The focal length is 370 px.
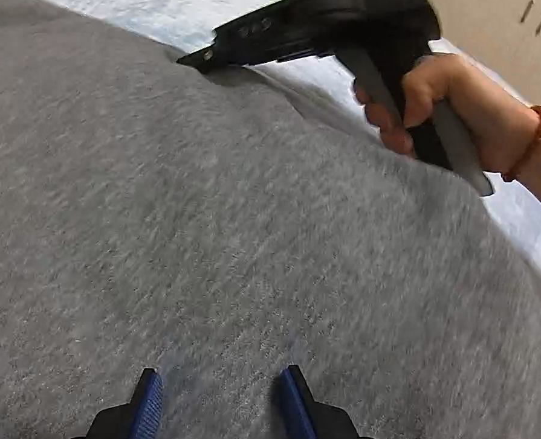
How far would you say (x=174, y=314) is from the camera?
0.115 metres

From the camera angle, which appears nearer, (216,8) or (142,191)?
(142,191)

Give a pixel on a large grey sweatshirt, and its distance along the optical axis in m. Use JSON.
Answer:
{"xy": [150, 210], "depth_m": 0.137}

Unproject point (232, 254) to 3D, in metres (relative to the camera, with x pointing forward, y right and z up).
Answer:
(0.132, -0.013, -0.012)

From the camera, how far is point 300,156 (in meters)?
0.171

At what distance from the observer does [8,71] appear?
18.2 centimetres

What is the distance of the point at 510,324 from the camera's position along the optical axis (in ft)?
0.430

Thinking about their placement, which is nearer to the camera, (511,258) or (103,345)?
(103,345)

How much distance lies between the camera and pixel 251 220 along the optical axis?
0.465ft

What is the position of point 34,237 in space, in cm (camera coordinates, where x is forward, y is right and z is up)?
(12.1, -8.8, -0.4)

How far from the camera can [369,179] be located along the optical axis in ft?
0.562

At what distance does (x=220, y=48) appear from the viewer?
0.712ft

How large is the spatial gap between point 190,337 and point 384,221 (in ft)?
0.312

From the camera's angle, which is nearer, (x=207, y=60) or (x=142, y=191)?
(x=142, y=191)

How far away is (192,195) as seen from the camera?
14.3 cm

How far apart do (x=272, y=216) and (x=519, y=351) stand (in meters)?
0.120

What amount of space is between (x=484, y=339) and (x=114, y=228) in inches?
5.99

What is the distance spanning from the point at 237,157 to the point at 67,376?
0.362 ft
